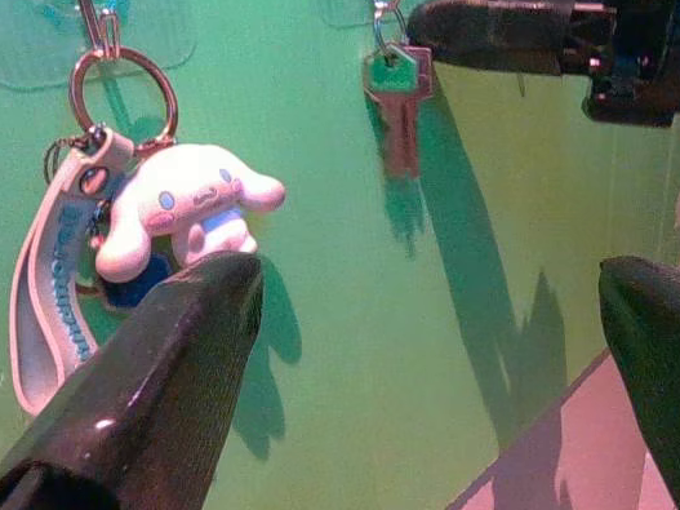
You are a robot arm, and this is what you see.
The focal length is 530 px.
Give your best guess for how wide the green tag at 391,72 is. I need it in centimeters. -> roughly 2.1 cm
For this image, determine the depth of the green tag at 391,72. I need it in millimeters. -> 194 mm from the camera.
